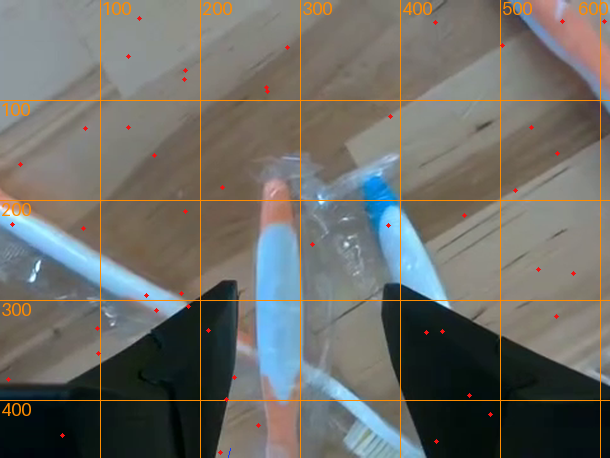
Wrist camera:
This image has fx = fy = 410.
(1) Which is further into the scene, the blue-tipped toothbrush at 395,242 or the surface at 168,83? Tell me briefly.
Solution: I'd go with the blue-tipped toothbrush at 395,242.
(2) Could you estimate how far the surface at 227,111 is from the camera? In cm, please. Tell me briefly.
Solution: Around 11.5 cm.
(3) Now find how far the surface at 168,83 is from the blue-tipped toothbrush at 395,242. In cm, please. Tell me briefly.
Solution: About 8.1 cm, straight-line.
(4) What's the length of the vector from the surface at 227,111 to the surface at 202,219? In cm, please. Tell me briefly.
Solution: Somewhere around 3.2 cm.
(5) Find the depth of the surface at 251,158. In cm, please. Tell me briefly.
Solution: I'd say 12.0 cm.
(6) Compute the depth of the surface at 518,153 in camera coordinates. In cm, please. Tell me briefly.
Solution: 13.5 cm or so.
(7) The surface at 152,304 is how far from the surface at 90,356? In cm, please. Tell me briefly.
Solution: The distance is about 3.1 cm.
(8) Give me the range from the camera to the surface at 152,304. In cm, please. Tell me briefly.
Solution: It's 12.2 cm away.
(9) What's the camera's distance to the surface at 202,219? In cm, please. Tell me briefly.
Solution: Close to 12.2 cm.
